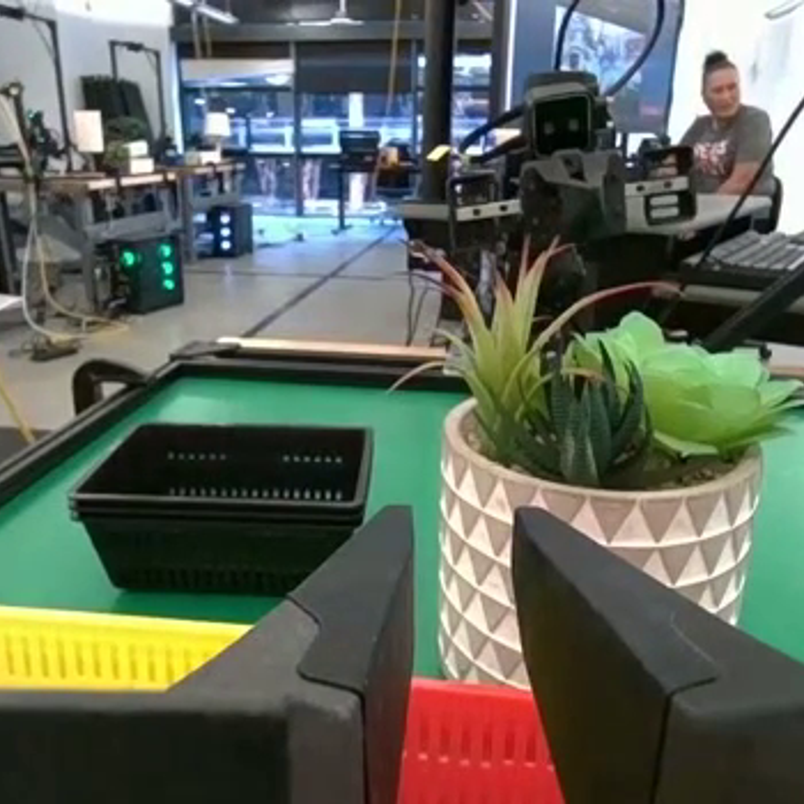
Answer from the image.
Would the red basket located at (455,759) remain out ahead of the end effector after it moves 2 inches forward?
yep

